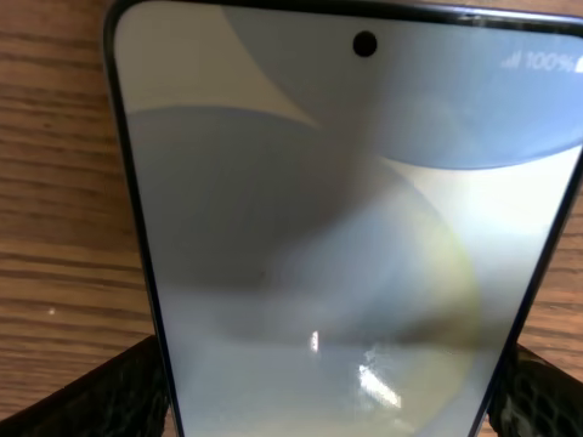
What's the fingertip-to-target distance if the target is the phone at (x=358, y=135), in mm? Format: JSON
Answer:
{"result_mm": 56}
